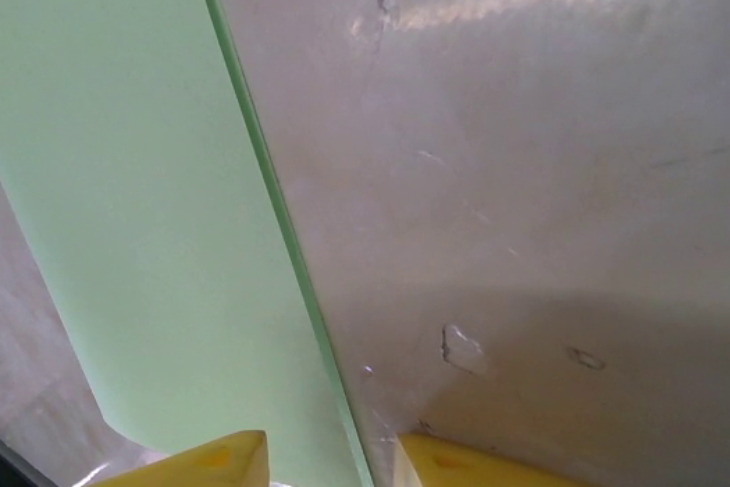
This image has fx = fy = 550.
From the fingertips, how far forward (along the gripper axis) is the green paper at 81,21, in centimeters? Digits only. 4
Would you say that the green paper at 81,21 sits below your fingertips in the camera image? no
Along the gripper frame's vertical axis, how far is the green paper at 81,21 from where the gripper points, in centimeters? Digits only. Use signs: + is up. 7
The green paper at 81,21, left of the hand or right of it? left
